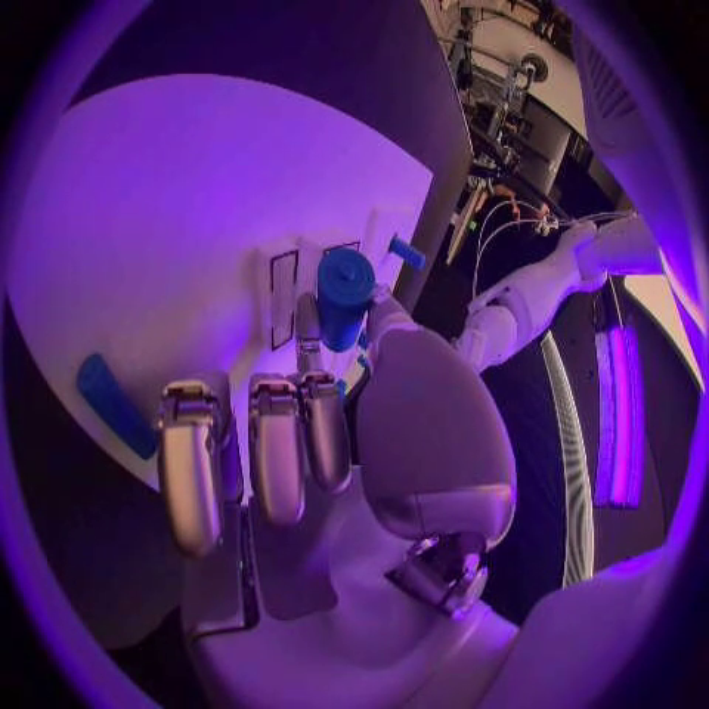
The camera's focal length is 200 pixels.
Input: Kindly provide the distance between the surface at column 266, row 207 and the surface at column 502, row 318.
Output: 37 cm
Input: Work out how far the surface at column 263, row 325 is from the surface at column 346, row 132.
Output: 11 cm
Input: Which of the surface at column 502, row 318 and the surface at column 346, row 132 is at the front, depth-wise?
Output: the surface at column 346, row 132
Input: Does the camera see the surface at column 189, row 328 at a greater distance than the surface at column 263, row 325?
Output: nope
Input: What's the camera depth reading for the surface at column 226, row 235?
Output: 7 cm
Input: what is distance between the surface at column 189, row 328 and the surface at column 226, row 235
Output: 4 cm
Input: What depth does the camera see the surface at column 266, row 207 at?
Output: 8 cm
